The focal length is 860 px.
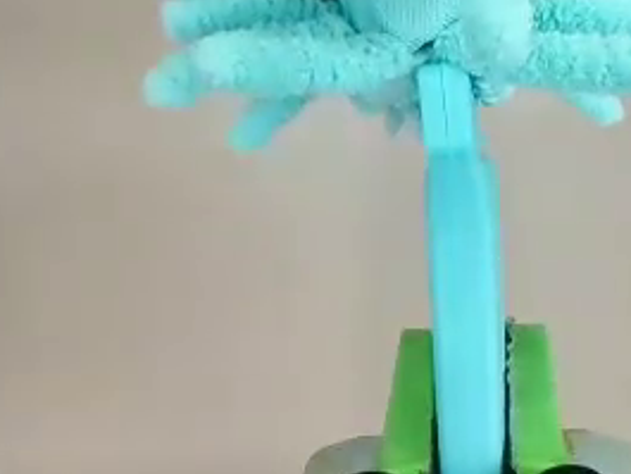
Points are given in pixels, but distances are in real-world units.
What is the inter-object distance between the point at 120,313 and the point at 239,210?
7.3cm

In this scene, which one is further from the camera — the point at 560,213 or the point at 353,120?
the point at 560,213

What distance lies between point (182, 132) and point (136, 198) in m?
0.036

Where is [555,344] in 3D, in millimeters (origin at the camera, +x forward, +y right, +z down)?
(447, 127, 59)

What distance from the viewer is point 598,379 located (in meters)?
0.459

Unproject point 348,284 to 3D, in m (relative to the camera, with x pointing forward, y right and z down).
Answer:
(0.414, 0.016, 0.023)

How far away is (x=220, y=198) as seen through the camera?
0.391m

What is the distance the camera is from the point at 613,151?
42.8cm

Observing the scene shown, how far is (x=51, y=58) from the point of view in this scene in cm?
36.0

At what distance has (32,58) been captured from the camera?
14.12 inches

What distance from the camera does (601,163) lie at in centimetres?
42.8

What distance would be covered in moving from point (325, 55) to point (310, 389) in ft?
1.072

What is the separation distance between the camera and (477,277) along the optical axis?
112 mm

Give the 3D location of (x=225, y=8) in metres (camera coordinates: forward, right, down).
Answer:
(0.118, -0.013, -0.032)

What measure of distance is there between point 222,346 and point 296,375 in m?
0.039

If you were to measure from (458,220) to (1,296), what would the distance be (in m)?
0.316

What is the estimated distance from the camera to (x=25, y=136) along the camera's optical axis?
0.366m

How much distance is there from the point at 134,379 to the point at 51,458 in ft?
0.196

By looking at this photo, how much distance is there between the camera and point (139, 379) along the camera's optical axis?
1.320 ft
